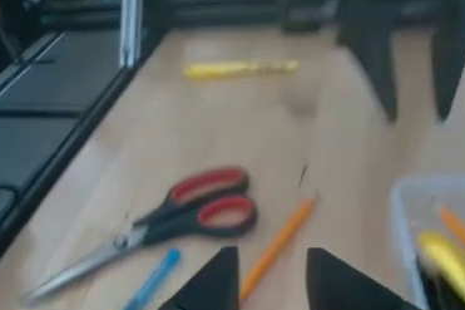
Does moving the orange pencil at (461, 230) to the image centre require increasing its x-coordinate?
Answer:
no
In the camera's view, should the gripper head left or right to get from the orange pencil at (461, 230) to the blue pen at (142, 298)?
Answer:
left
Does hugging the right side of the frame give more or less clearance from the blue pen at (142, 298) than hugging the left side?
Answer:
more
